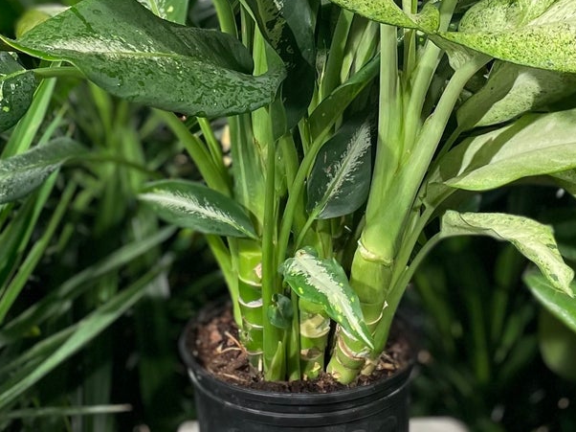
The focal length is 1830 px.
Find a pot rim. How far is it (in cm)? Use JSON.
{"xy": [281, 397], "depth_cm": 198.4}
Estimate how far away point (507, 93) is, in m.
1.99
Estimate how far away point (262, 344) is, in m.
2.07
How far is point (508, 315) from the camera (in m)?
2.93
